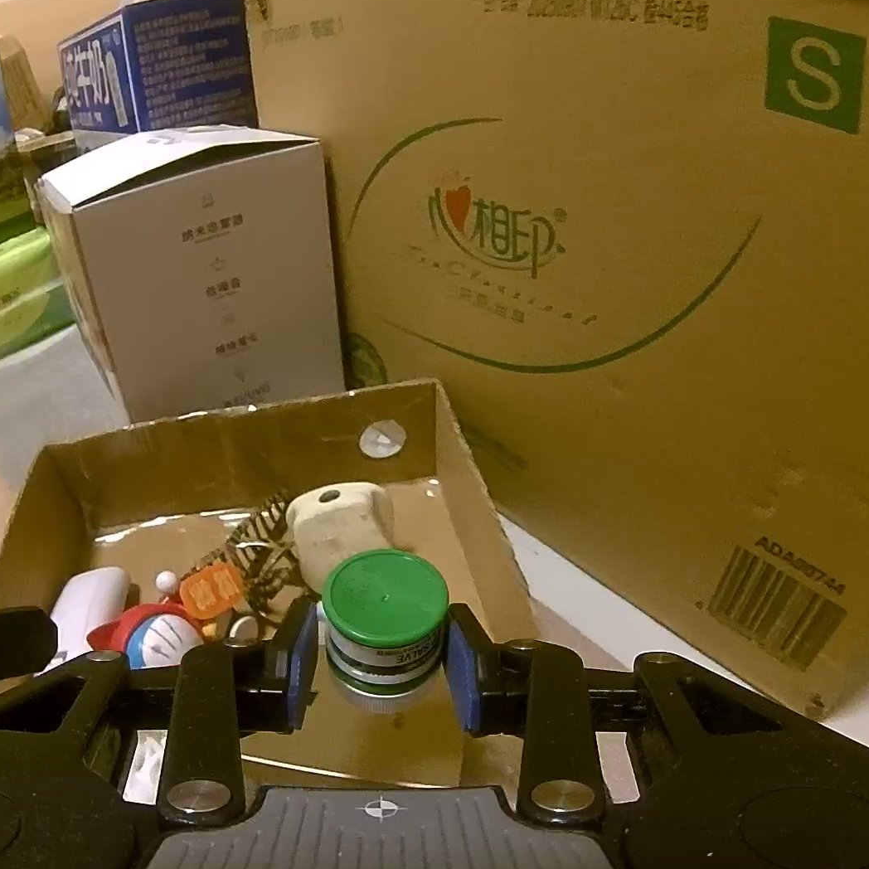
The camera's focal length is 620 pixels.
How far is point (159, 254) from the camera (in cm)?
26.9
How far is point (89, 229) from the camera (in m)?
0.241
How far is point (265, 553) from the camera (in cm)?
28.0
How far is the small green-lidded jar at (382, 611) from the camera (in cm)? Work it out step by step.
Actual size ≈ 3.7 cm
Endpoints: (369, 709), (392, 548)
Size in the image = √((392 − 369)² + (709 − 548)²) = 163 px
Distance = focal length × actual size / size in the image = 620 × 3.7 / 163 = 14.1 cm
